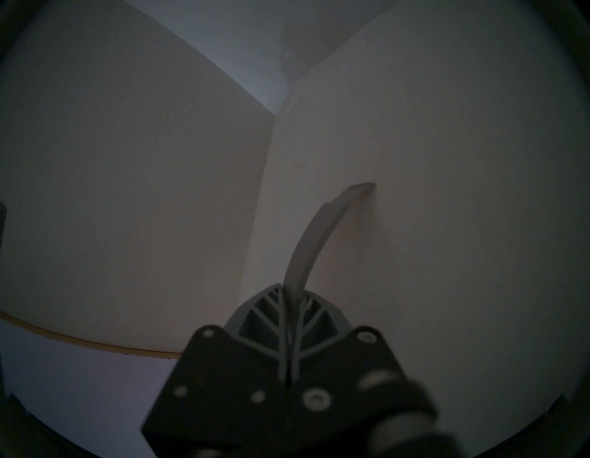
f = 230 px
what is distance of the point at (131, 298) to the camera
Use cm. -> 29.2 cm
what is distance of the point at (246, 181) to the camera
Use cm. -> 44.7 cm
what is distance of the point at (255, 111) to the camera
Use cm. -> 47.2 cm
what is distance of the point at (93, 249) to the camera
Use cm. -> 26.2 cm
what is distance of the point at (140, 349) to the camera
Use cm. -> 29.6 cm
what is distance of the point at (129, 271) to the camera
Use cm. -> 29.3 cm
